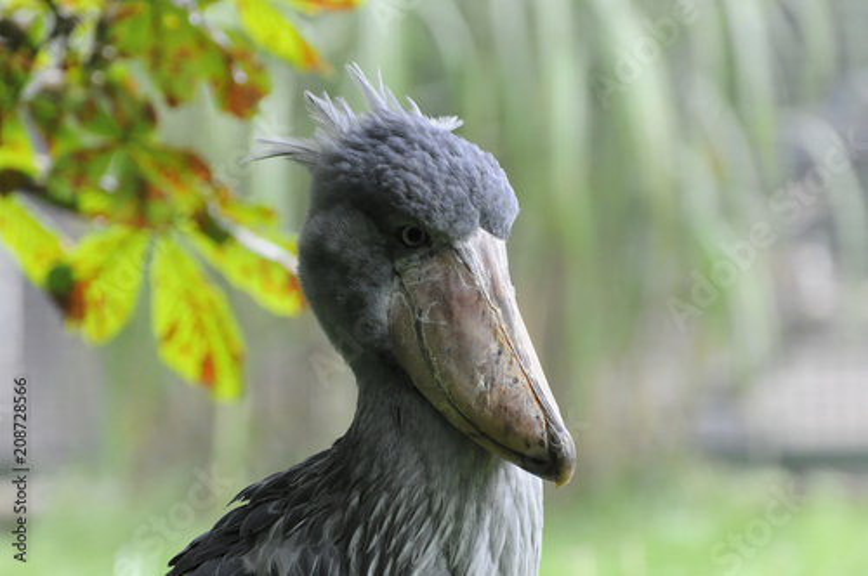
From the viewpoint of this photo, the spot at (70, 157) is 110.5 centimeters away.
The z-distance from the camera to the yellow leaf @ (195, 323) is 114.9 centimeters.
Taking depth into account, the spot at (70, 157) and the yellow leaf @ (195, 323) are 15.4 centimeters apart.
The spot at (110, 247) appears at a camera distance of 113.9 centimeters.
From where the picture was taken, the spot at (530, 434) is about 101.0 centimeters away.
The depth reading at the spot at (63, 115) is 111.3 centimeters.
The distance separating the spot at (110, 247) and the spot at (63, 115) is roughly 10.3 centimeters.
